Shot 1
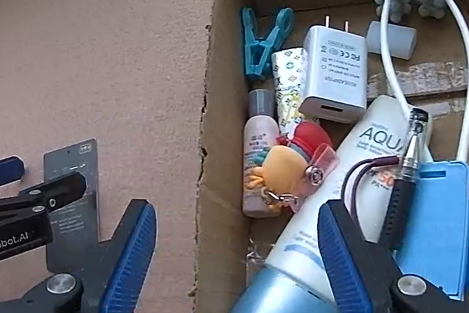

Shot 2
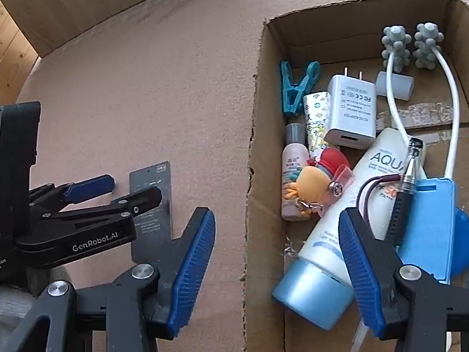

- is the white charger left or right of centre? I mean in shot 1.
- right
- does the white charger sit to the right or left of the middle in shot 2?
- right
